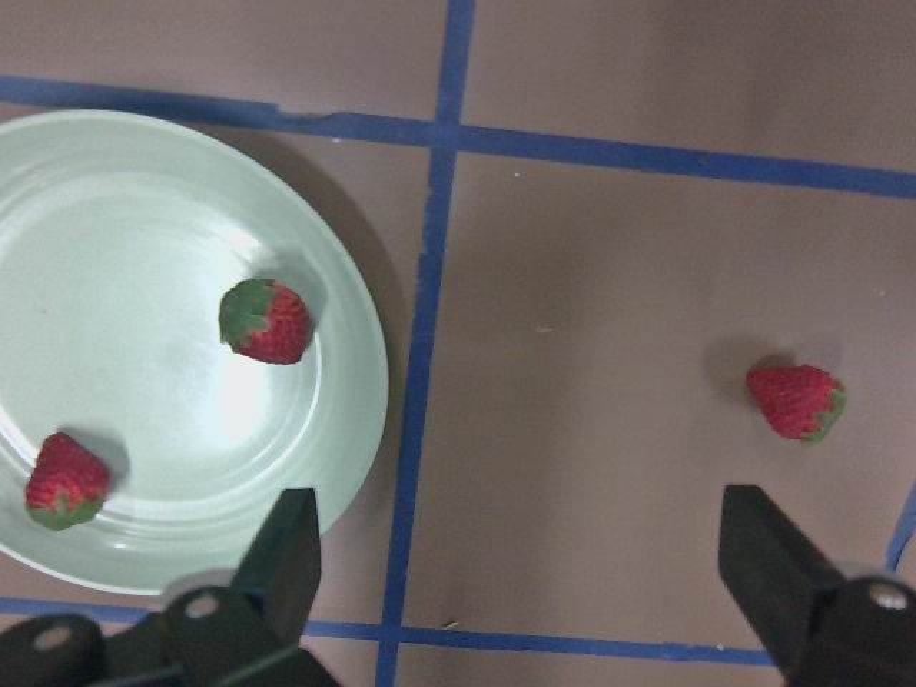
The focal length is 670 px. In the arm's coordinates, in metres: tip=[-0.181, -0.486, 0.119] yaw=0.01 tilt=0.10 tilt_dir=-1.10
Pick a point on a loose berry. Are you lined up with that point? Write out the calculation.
Loose berry: pixel (797, 400)
Where the gripper would land: (489, 343)
Gap right in the image ~ 0.123 m
Gap up in the image ~ -0.021 m
Image right, in the arm's axes = (cos(yaw), sin(yaw)) = (cos(0.01), sin(0.01)) = (1.000, 0.010)
Image up, in the arm's axes = (-sin(yaw), cos(yaw)) = (-0.010, 1.000)
Move = gap right * image right + gap up * image up = 0.123 * (1.000, 0.010) + (-0.021) * (-0.010, 1.000) = (0.123, -0.020) m
New position = tip + move = (-0.181, -0.486) + (0.123, -0.020) = (-0.058, -0.506) m
Distance to move = sqrt(0.123**2 + (-0.020)**2) = 0.125 m
Lined up (within 0.02 m)? 0.125 >= 0.02, so no
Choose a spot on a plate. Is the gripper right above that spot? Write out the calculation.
Plate: pixel (130, 229)
Where the gripper would land: (489, 343)
Gap right in the image ~ -0.136 m
Gap up in the image ~ 0.052 m
Image right, in the arm's axes = (cos(yaw), sin(yaw)) = (cos(0.01), sin(0.01)) = (1.000, 0.010)
Image up, in the arm's axes = (-sin(yaw), cos(yaw)) = (-0.010, 1.000)
Move = gap right * image right + gap up * image up = -0.136 * (1.000, 0.010) + 0.052 * (-0.010, 1.000) = (-0.137, 0.051) m
New position = tip + move = (-0.181, -0.486) + (-0.137, 0.051) = (-0.318, -0.435) m
Distance to move = sqrt((-0.137)**2 + 0.051**2) = 0.146 m
Lined up (within 0.02 m)? 0.146 >= 0.02, so no
